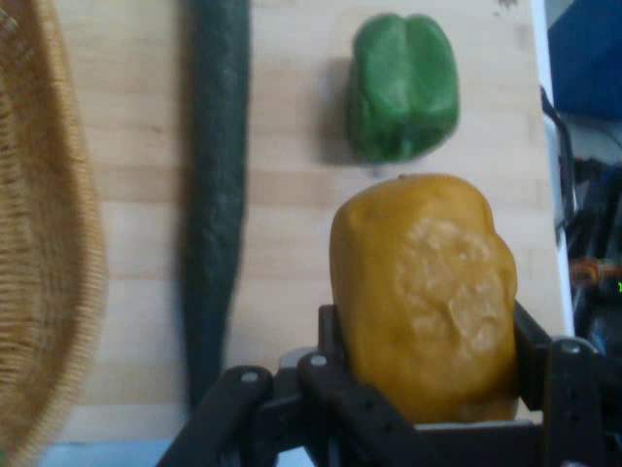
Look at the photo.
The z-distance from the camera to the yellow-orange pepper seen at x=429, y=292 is 14.6 centimetres.
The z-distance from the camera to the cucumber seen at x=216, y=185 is 34.4 centimetres.
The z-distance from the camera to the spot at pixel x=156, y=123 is 37.4 centimetres.
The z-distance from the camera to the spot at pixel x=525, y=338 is 14.7 centimetres.
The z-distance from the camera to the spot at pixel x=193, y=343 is 33.4 centimetres.
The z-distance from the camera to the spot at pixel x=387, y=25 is 35.5 centimetres.
